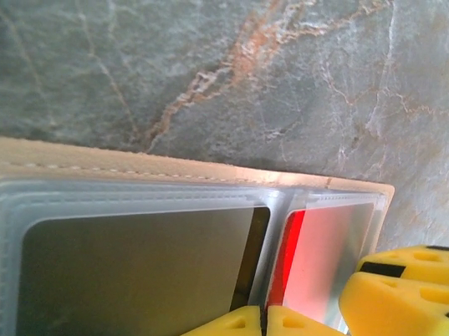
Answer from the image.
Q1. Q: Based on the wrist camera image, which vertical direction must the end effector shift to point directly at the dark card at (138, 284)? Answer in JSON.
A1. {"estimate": "up"}

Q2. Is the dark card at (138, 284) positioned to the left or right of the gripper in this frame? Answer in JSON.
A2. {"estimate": "left"}

